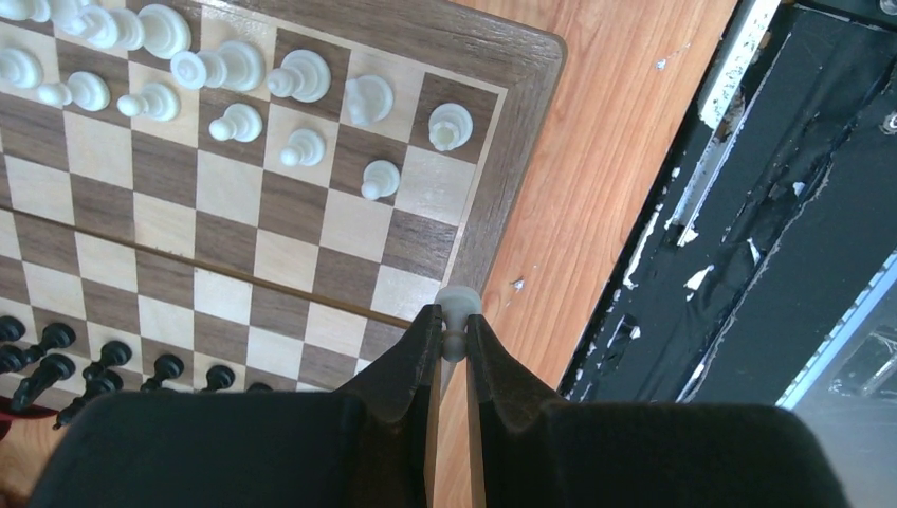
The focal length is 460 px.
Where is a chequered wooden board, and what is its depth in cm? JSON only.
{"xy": [132, 296], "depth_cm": 24.4}
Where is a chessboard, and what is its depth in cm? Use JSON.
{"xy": [169, 191], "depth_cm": 21.3}
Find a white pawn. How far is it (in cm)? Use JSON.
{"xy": [238, 126], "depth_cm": 18.8}
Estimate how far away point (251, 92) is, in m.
0.191
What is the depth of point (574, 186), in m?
0.224
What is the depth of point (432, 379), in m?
0.089
